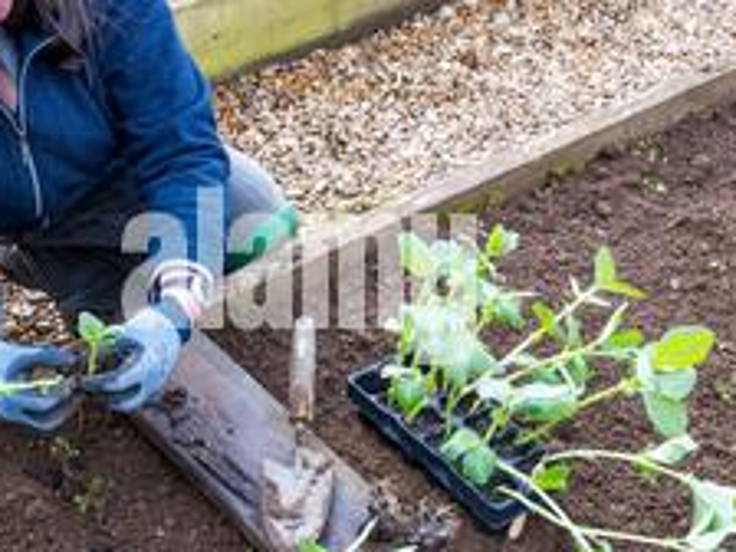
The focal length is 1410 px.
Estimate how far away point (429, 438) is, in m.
2.104
